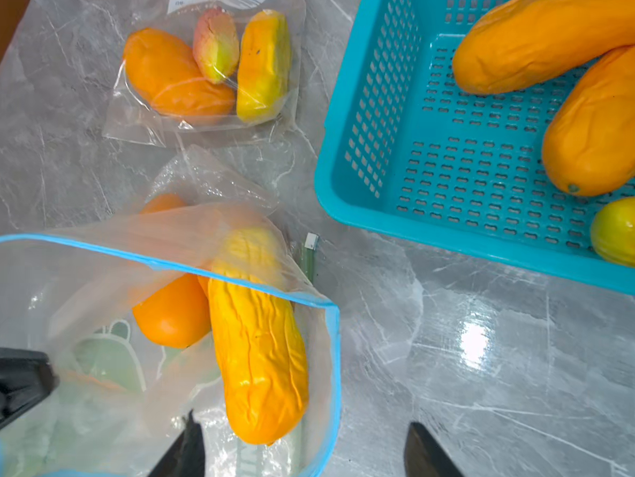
[request] Is the mango located at <257, 346> to the right or left of the gripper in the image?
[reply] left
[request] Would the teal basket located at <364, 105> come within reach after the fingertips travel 460 mm straight toward it? Yes or no?
[reply] yes
[request] To get the mango located at <257, 346> onto the teal basket located at <364, 105>, is the required image direction down or up?
[reply] up
[request] would the gripper's fingertips end up short of the mango located at <257, 346> after going 40 mm forward? Yes or no?
[reply] yes
